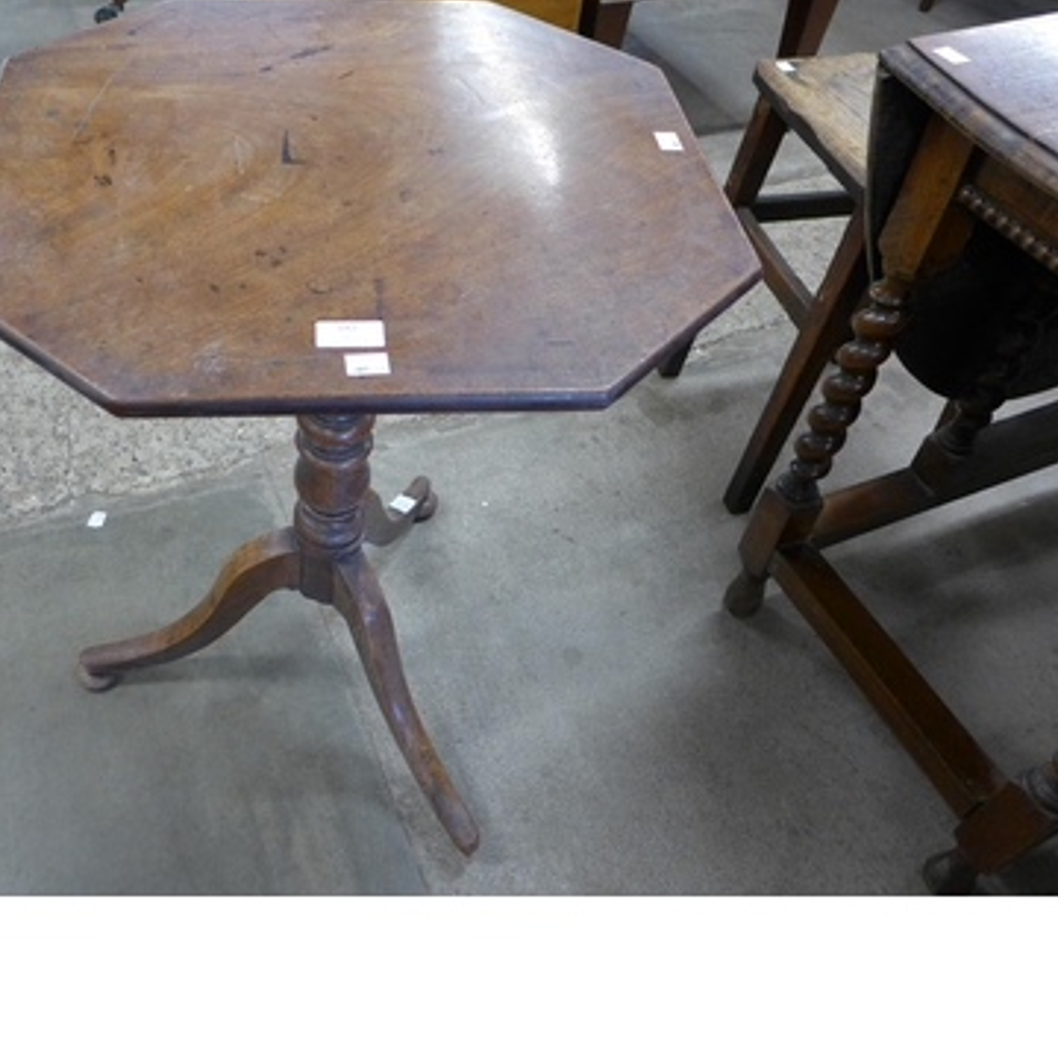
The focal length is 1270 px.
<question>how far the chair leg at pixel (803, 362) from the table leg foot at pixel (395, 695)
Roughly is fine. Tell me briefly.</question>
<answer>55 cm or so.</answer>
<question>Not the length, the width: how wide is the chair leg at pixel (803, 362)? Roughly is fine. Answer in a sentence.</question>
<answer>It measures about 4 cm.</answer>
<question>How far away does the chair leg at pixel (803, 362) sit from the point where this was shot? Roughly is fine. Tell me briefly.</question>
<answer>132 cm, roughly.</answer>
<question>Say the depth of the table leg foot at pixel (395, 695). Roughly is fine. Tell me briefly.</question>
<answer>About 119 cm from the camera.</answer>
